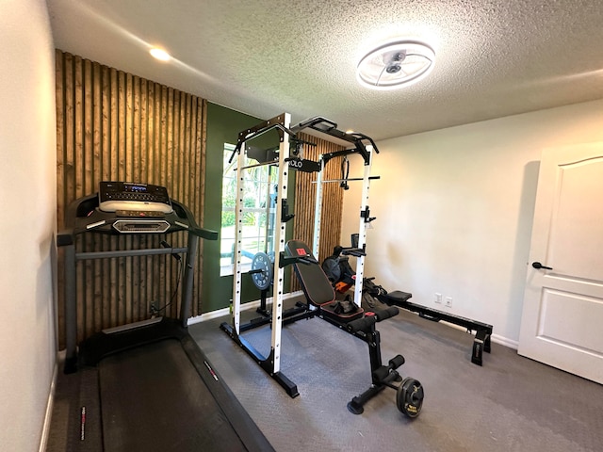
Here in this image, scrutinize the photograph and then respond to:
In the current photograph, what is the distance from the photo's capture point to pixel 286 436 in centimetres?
161

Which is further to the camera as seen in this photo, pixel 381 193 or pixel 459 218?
pixel 381 193

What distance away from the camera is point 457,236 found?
3316 mm

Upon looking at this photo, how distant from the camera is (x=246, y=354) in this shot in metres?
2.45

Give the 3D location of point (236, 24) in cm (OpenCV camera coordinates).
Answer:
(-43, -133, 161)

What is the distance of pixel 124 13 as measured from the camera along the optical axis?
157 cm

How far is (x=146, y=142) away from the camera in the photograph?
99.3 inches

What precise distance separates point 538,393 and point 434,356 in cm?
80

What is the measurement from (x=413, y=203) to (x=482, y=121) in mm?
1313

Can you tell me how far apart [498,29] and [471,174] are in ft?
6.56

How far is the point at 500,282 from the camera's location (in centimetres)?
298

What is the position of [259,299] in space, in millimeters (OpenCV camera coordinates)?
(-641, 1130, 3719)

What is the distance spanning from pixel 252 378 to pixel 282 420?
1.63ft

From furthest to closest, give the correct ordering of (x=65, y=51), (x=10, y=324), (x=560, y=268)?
1. (x=560, y=268)
2. (x=65, y=51)
3. (x=10, y=324)

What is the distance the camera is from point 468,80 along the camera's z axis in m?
2.15

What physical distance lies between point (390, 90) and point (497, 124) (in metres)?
1.63

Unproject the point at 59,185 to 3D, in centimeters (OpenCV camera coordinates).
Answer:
(-210, -35, 211)

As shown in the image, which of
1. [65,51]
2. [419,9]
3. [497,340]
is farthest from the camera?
[497,340]

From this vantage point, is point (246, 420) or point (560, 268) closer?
point (246, 420)

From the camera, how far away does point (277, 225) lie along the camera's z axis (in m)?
2.05

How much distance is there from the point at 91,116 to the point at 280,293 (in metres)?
2.34

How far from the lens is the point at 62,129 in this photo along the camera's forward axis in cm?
208
